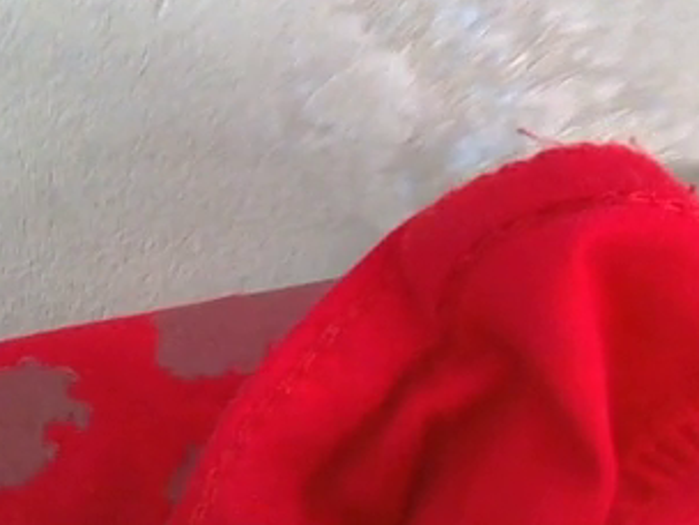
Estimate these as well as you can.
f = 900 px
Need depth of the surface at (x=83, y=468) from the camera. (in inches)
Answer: 4.8 in
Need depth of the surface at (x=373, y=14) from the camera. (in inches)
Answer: 6.9 in
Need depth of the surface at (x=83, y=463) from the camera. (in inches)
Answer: 4.8 in
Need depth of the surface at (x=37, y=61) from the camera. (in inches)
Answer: 5.9 in
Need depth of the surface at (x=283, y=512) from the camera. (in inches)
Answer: 2.8 in
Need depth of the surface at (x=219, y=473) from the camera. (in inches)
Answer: 2.8 in
